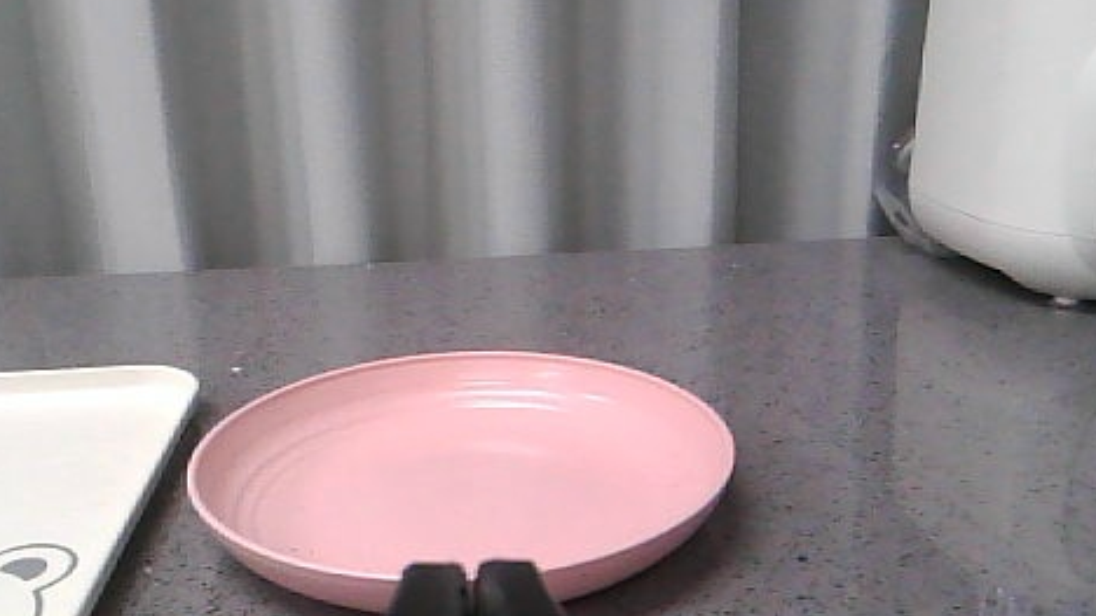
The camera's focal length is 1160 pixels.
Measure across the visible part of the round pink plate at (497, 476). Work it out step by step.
Physical size ≈ 18.5 cm
Opposite edges: (191, 495), (731, 462)
Size in pixels = √((731 − 191)² + (495 − 462)²) = 541 px
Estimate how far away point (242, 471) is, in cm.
43.8
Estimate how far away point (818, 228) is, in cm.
81.8
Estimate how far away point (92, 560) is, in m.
0.397
